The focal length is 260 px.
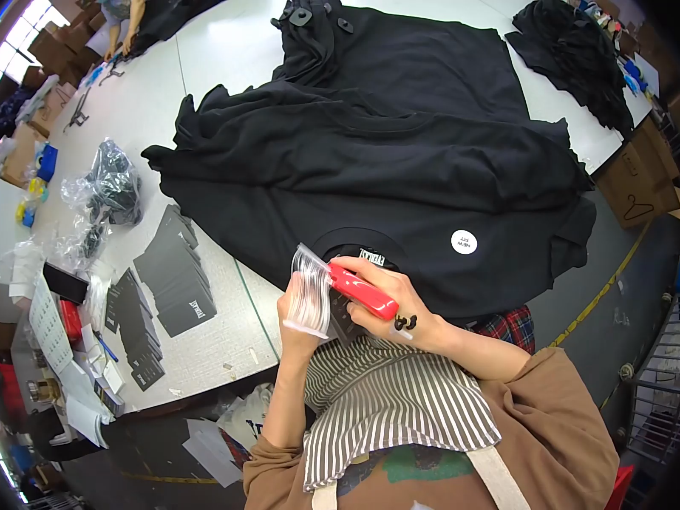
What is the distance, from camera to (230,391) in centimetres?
118.2

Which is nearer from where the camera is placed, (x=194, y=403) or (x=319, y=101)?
(x=319, y=101)

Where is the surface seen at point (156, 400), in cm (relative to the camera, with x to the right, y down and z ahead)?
(-40.7, 32.9, 41.0)

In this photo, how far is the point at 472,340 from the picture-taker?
0.984 feet

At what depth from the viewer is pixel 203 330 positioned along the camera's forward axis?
0.428 m

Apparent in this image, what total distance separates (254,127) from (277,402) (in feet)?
1.339

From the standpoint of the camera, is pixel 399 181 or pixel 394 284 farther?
pixel 399 181

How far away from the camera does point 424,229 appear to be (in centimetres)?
35.7

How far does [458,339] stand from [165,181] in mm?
541

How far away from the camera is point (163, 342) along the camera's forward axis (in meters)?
0.434

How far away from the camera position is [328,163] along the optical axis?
37.2 centimetres

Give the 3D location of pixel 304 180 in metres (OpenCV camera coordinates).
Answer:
(-0.053, -0.112, 0.380)

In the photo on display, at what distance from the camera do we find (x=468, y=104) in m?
0.418

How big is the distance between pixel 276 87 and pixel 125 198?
0.400 meters

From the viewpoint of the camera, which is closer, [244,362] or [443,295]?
[443,295]

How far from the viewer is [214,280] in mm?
442

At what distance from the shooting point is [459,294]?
1.091ft

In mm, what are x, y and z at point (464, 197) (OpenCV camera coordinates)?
(189, -87, 358)

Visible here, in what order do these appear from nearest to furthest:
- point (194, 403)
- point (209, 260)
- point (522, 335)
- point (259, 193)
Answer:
point (259, 193) → point (209, 260) → point (522, 335) → point (194, 403)

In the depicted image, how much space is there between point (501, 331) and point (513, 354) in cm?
37.6

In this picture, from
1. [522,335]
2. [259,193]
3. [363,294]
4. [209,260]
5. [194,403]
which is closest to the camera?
[363,294]

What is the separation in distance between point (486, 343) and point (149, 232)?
688mm

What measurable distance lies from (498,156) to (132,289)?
2.471 feet
